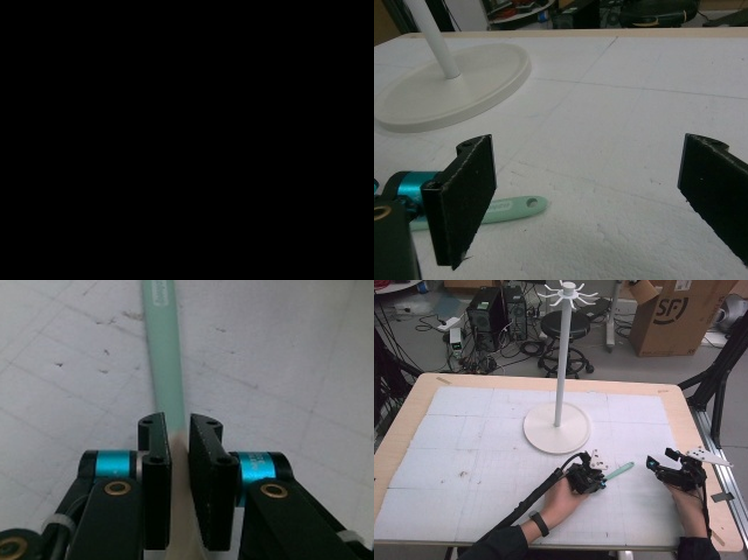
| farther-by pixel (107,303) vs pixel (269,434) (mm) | 23 |
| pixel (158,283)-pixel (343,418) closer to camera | pixel (343,418) |
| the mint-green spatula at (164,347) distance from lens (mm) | 135 |
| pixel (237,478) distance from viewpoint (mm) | 76 |
